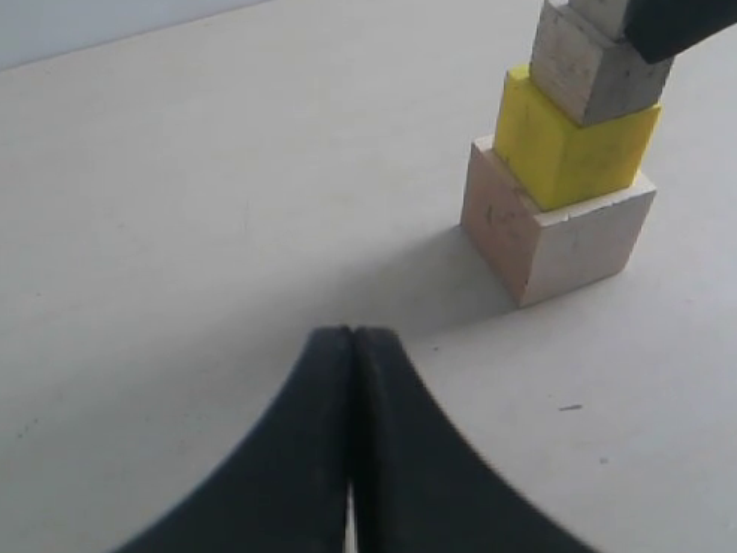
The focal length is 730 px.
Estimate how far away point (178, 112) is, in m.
0.61
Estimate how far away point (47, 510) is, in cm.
38.6
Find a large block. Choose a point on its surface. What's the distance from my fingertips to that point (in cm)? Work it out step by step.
Where the fingertips would meet: pixel (361, 382), depth ≈ 12.0 cm
Large block: pixel (558, 233), depth ≈ 42.3 cm
Ahead = object depth − fingertip depth = 42.3 − 12.0 = 30.3 cm
Right of the fingertips ≈ 11.7 cm
Down from the fingertips ≈ -0.5 cm
Total distance = √(ahead² + right² + down²) = √(30.3² + 11.7² + (-0.5)²) = 32.5 cm
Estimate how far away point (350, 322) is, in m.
0.46
